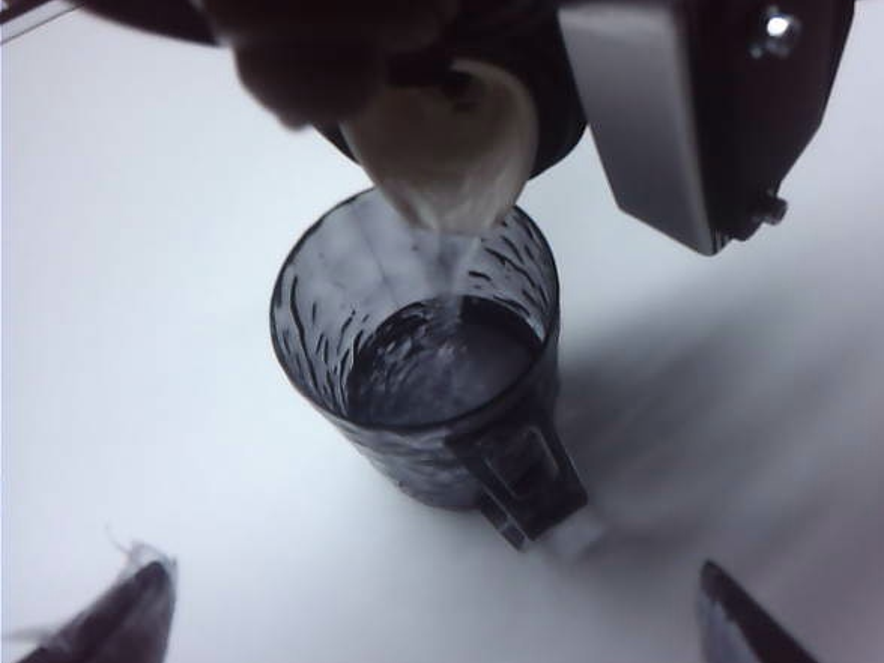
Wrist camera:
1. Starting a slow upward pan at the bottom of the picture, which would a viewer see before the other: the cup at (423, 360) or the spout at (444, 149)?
the cup
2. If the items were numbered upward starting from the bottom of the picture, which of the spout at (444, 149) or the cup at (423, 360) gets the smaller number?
the cup
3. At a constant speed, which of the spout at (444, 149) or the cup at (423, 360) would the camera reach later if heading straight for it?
the cup
